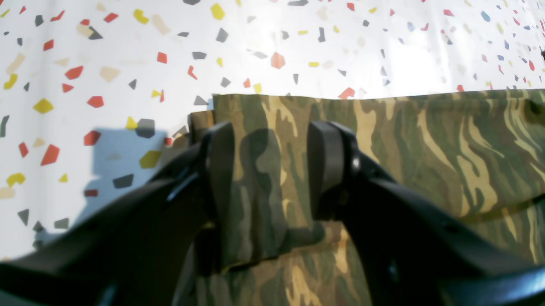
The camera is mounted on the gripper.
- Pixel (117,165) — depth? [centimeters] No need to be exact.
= 15
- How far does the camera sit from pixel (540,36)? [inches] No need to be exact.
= 10
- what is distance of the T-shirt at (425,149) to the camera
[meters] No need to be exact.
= 0.19
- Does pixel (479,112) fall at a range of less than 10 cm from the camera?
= no
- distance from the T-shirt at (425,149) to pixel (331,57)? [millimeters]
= 111
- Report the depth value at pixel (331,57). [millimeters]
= 196
